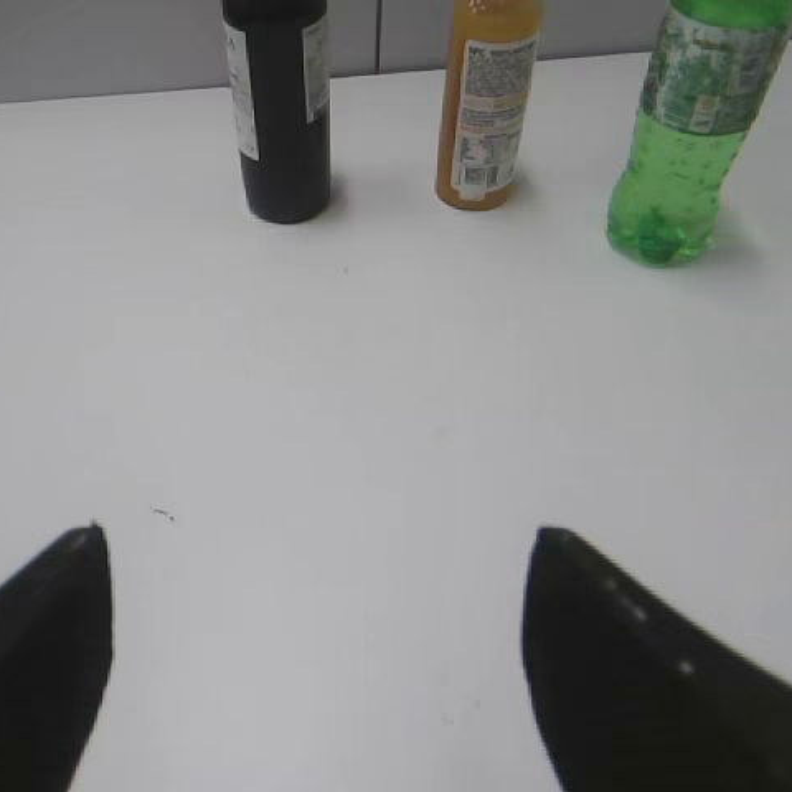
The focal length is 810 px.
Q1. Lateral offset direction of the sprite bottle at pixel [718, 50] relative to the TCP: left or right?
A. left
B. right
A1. B

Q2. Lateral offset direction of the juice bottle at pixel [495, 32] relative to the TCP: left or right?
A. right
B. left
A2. A

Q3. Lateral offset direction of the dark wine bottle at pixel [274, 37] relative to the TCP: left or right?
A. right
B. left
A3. B

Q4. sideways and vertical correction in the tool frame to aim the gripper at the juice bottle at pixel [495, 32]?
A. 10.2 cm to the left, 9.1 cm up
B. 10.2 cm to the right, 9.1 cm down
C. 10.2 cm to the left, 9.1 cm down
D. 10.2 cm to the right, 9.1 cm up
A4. D

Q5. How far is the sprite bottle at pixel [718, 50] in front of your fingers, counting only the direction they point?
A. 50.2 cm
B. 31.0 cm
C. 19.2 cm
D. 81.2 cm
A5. B

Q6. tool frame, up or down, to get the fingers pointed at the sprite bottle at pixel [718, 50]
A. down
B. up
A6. B

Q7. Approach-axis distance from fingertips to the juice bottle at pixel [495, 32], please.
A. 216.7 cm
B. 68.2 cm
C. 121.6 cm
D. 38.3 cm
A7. D

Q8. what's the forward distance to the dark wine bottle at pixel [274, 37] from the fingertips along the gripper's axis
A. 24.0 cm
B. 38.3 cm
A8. B

